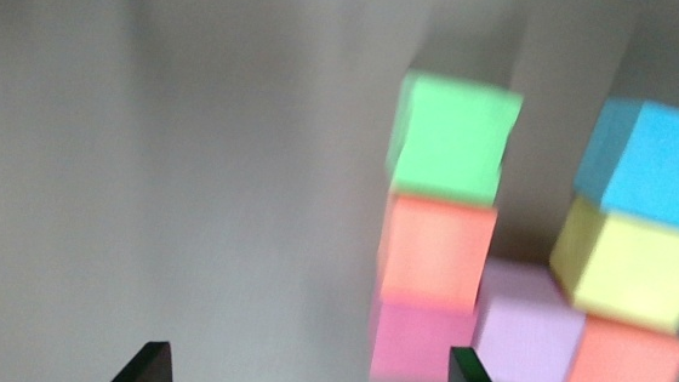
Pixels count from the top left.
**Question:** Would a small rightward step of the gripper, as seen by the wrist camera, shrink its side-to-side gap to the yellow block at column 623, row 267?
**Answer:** yes

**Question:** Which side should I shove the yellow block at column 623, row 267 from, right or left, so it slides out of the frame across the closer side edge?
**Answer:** left

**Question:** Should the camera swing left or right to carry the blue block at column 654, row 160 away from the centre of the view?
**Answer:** left

